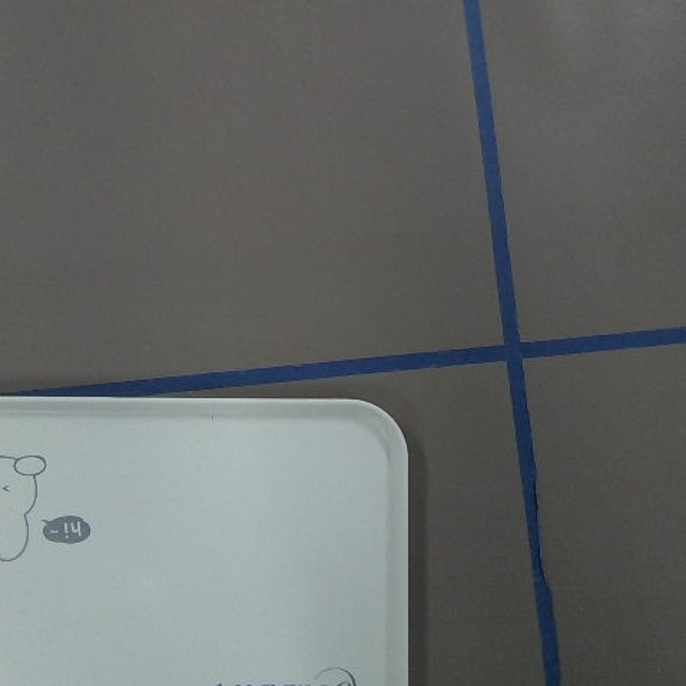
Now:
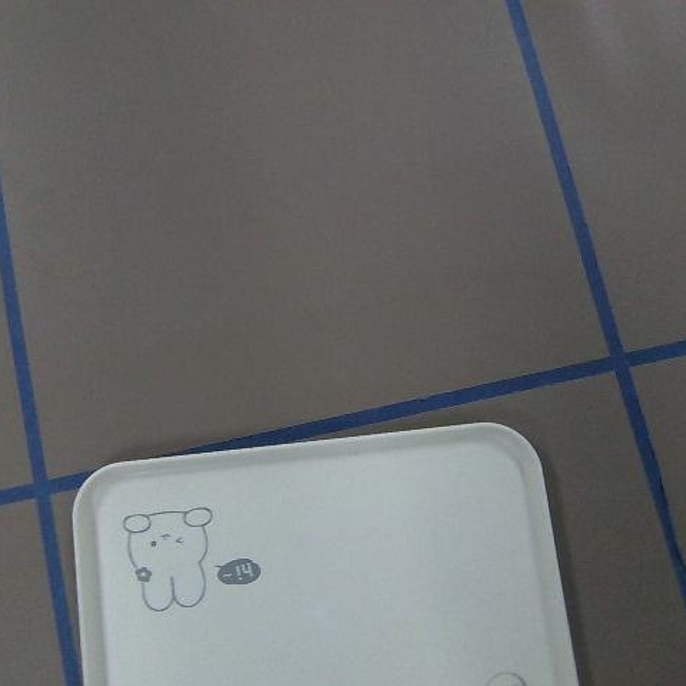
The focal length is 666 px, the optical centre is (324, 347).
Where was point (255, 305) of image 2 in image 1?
[125, 239]
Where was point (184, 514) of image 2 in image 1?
[15, 461]
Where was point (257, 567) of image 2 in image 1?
[86, 527]
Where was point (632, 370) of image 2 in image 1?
[525, 362]
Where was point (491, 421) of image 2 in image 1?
[364, 399]
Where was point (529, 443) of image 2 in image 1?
[399, 427]
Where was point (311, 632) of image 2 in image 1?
[138, 602]
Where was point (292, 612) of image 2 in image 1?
[121, 578]
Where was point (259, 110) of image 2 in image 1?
[159, 19]
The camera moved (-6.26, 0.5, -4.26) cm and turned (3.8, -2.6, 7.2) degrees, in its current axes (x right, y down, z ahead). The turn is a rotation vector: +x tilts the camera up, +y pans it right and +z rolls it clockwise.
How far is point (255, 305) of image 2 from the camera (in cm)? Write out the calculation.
In image 1: (125, 239)
Lens distortion: small
Corrected for the turn = (125, 239) rotated by (-3.8, 2.6, -7.2) degrees = (150, 308)
Shift in x = 150 - 255 = -105 px
Pixels from centre = 150 - 324 = -174 px
Depth = (focal length * move right - pixels from centre * move ahead) / shift = (666 * (-6.26) - (-174) * (-4.26)) / (-105) = (-4169.16 - 741.24) / (-105) = -4910.4 / (-105) = 46.8 cm
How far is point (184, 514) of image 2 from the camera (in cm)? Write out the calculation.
In image 1: (15, 461)
Lens distortion: small
Corrected for the turn = (15, 461) rotated by (-3.8, 2.6, -7.2) degrees = (66, 540)
Shift in x = 66 - 184 = -118 px
Pixels from centre = 66 - 324 = -258 px
Depth = (focal length * move right - pixels from centre * move ahead) / shift = (666 * (-6.26) - (-258) * (-4.26)) / (-118) = (-4169.16 - 1099.08) / (-118) = -5268.24 / (-118) = 44.6 cm
